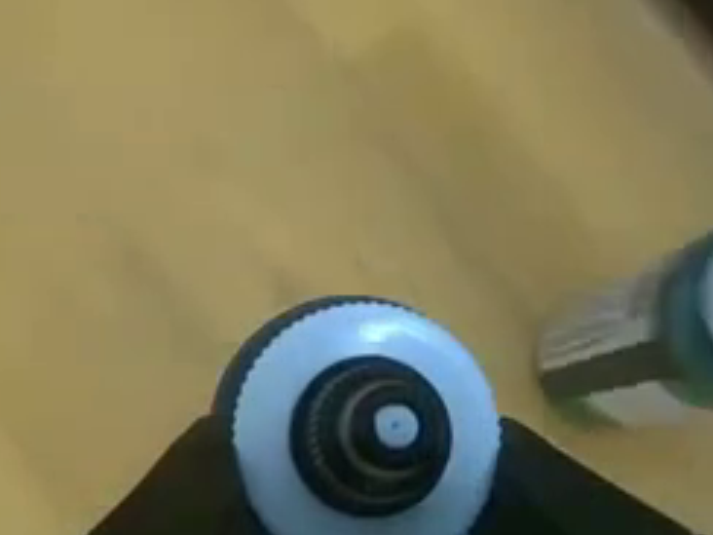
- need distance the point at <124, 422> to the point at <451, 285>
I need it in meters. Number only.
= 0.094
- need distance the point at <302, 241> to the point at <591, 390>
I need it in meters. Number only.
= 0.083
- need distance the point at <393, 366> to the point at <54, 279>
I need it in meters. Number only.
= 0.169
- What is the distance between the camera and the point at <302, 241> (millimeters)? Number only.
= 254
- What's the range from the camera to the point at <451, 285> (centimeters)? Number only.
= 25.8
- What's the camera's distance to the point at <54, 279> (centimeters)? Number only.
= 24.2
